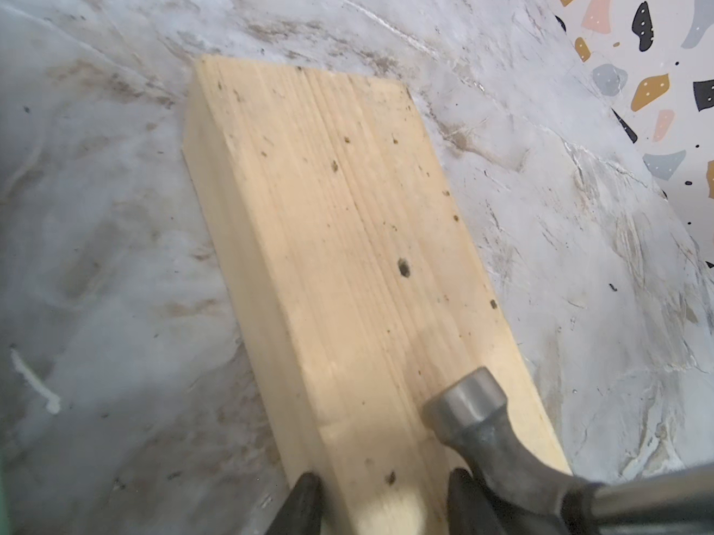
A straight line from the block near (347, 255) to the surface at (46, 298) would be 8.0 cm long.
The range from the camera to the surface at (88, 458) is 9.5 cm.
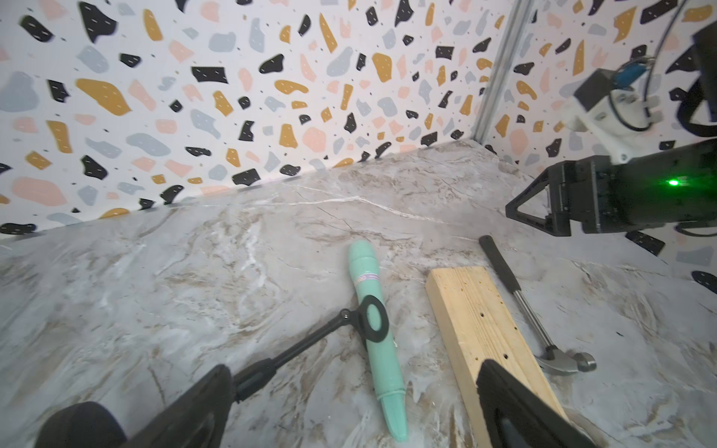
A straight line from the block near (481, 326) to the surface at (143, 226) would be 57.0 cm long.
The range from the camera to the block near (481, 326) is 29.7 cm.
